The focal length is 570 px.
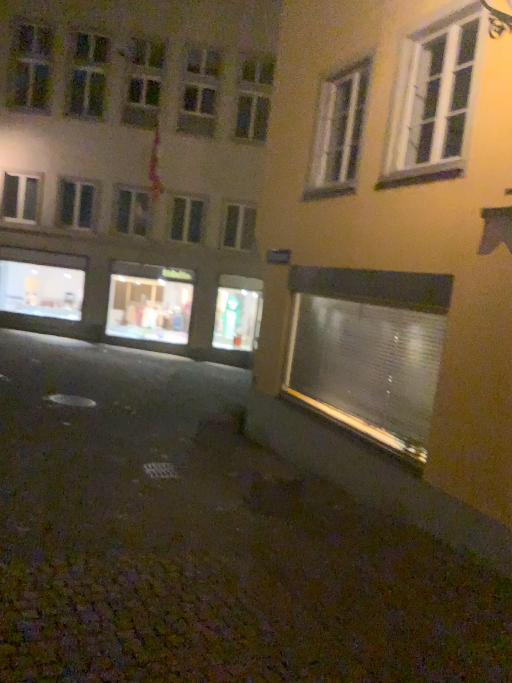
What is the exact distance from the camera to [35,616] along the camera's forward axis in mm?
3098

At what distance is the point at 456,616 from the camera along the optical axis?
3625 mm

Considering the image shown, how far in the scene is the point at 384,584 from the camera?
3.99 metres

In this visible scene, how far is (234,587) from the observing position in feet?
12.3

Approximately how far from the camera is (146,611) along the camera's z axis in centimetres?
328

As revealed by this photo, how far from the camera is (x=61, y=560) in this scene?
3.81 m

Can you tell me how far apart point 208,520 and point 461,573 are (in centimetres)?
203

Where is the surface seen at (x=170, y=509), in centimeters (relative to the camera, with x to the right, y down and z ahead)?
(-73, 153, 498)

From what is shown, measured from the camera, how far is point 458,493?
190 inches

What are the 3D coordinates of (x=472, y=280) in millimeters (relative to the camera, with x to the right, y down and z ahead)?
(1803, -448, 4758)

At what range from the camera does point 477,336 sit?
461 cm

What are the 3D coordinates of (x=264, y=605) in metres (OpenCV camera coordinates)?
(0.06, 1.68, 3.54)

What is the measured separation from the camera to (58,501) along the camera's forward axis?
482 centimetres

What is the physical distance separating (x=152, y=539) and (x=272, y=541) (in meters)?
0.95
